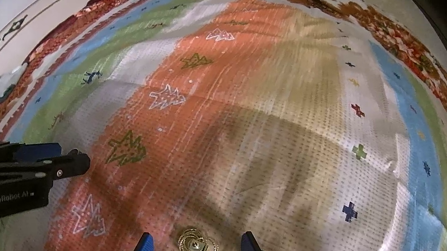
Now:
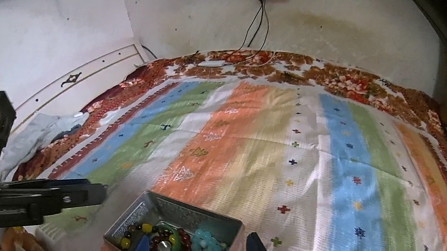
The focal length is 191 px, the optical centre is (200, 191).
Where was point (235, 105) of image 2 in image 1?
[230, 26]
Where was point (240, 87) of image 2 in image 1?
[243, 1]
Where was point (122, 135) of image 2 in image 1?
[39, 99]
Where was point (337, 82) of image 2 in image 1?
[385, 34]
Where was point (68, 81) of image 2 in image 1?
[10, 30]
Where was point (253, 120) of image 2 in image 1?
[266, 61]
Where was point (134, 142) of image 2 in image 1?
[44, 116]
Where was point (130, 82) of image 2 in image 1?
[88, 8]
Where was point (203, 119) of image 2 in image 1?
[160, 54]
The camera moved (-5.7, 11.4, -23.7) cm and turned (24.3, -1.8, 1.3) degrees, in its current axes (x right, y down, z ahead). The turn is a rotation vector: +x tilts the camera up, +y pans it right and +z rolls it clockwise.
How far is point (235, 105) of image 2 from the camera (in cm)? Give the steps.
Same point in image 1: (230, 26)
Lens distortion: too large to triangulate
Depth by eye ≈ 52.7 cm
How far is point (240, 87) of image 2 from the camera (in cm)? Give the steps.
Same point in image 1: (243, 1)
Lens distortion: too large to triangulate
Depth by eye ≈ 61.5 cm
